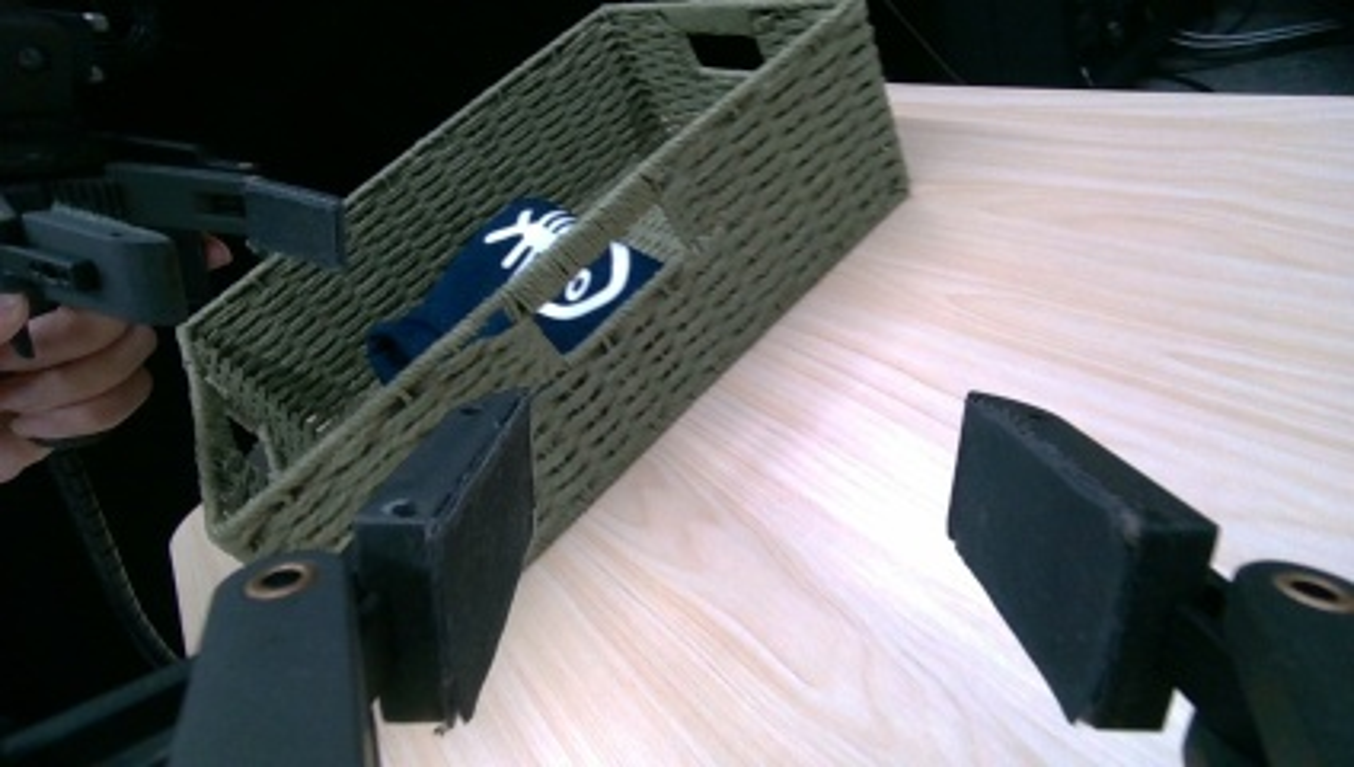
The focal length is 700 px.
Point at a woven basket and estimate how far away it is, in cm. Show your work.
Location: (716, 167)
Edge pixels: (225, 544), (869, 41)
Size in the image = √((869 − 225)² + (544 − 41)²) = 817 px
Real size ≈ 37.4 cm
Distance from the camera = focal length × real size ÷ size in the image = 700 × 37.4 ÷ 817 = 32.0 cm
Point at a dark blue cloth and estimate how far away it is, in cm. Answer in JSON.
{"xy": [528, 225], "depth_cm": 47.1}
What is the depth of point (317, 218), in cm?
23.3
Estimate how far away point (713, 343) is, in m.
0.366
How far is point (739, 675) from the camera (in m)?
0.266
